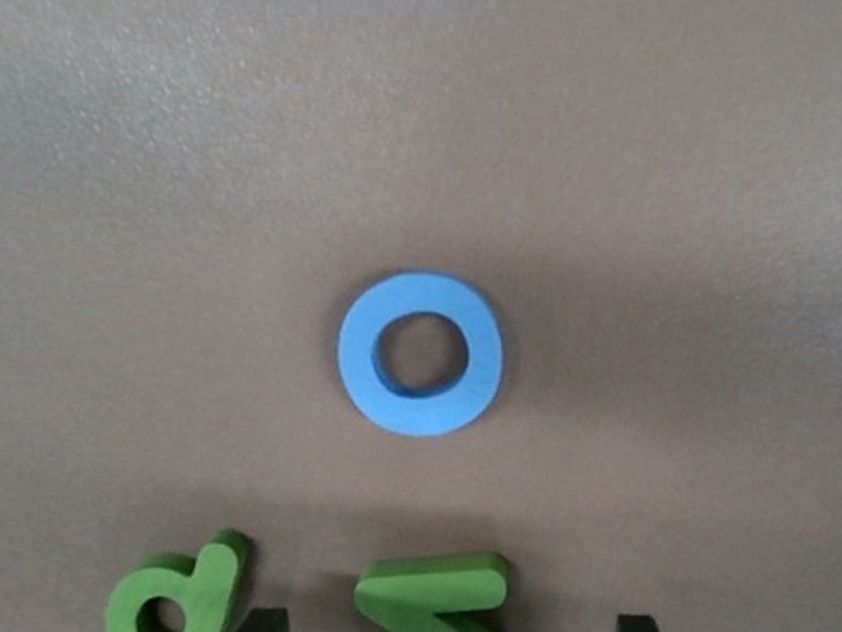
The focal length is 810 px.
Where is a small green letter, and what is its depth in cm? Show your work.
Position in the image: (200, 585)
Endpoints: (121, 580), (231, 611)
Span in the image = √((231 - 121)² + (611 - 580)²) = 114 px
Real span ≈ 2.4 cm
Depth = focal length · real span / span in the image = 810 · 2.4 / 114 = 17.1 cm
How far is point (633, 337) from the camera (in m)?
0.17
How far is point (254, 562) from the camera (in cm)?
17.4
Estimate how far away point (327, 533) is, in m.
0.17
